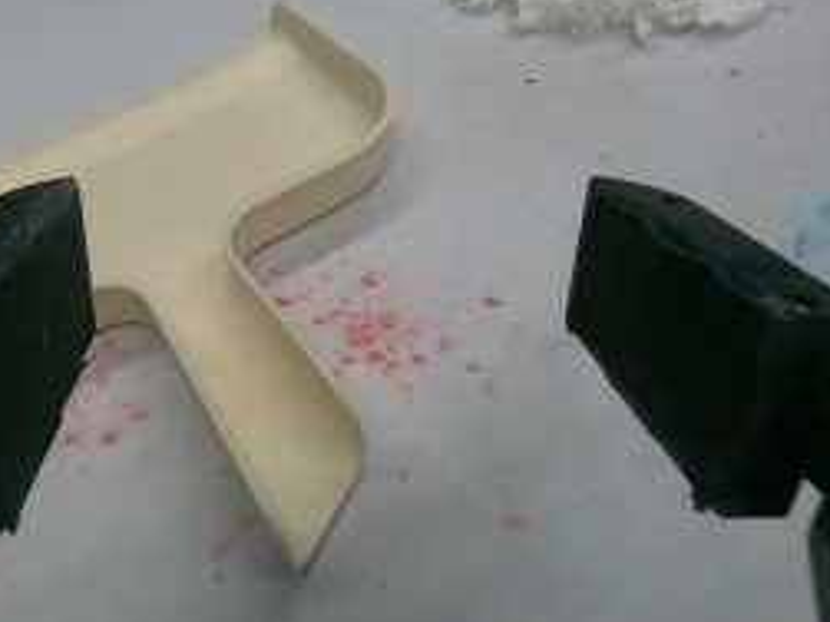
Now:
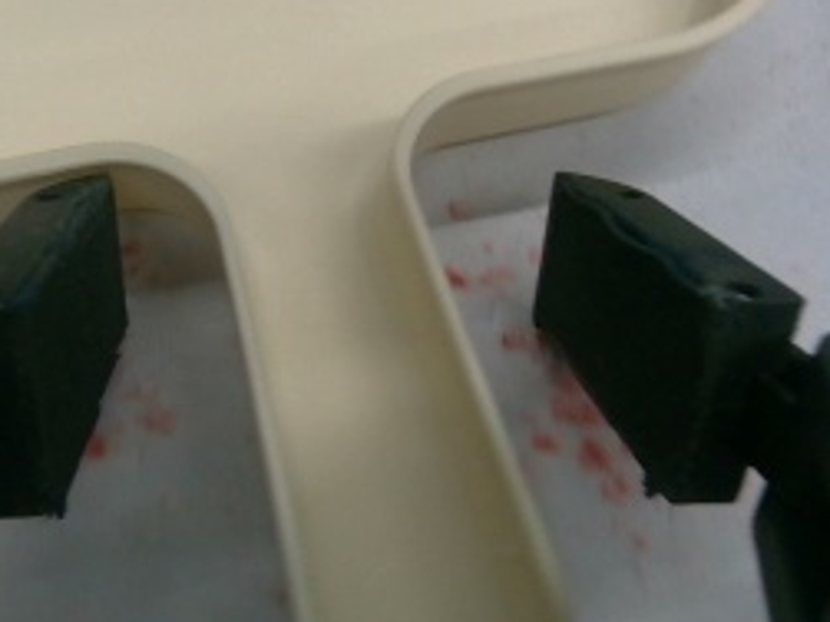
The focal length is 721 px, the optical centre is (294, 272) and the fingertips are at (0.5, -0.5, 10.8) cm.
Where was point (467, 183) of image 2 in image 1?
[280, 257]
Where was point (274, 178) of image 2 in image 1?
[178, 288]
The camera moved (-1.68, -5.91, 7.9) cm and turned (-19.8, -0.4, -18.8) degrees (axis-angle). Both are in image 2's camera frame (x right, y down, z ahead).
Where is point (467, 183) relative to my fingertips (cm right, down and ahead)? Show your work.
In image 1: (280, 257)
Lens distortion: small
With the camera's turn undone = (280, 257) rotated by (19.8, 0.4, 18.8) degrees = (333, -3)
Disparity in y = -3 - 183 = -186 px
Pixels from centre = -3 - 272 = -275 px
Depth = (focal length * move down - pixels from centre * move ahead) / disparity = (721 * (-5.91) - (-275) * 7.9) / (-186) = (-4261.11 - (-2172.5)) / (-186) = -2088.61 / (-186) = 11.2 cm
Right of the camera = (x - centre x) * depth / focal length = (467 - 294) * 11.2 / 721 = 2.7 cm
Down from the camera = (y - centre y) * depth / focal length = (183 - 272) * 11.2 / 721 = -1.4 cm
From the fingertips = (right, down, depth) - fingertips = (2.7, -1.4, 11.2) - (0.5, -0.5, 10.8) = (2.2, -0.9, 0.4) cm
Between the fingers? maybe
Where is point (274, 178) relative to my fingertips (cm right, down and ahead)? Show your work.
In image 1: (178, 288)
Lens distortion: small
With the camera's turn undone = (178, 288) rotated by (19.8, 0.4, 18.8) degrees = (220, -6)
Disparity in y = -6 - 178 = -184 px
Pixels from centre = -6 - 272 = -278 px
Depth = (focal length * move down - pixels from centre * move ahead) / disparity = (721 * (-5.91) - (-278) * 7.9) / (-184) = (-4261.11 - (-2196.2)) / (-184) = -2064.91 / (-184) = 11.2 cm
Right of the camera = (x - centre x) * depth / focal length = (274 - 294) * 11.2 / 721 = -0.3 cm
Down from the camera = (y - centre y) * depth / focal length = (178 - 272) * 11.2 / 721 = -1.5 cm
From the fingertips = (right, down, depth) - fingertips = (-0.3, -1.5, 11.2) - (0.5, -0.5, 10.8) = (-0.8, -1.0, 0.4) cm
Between the fingers? maybe
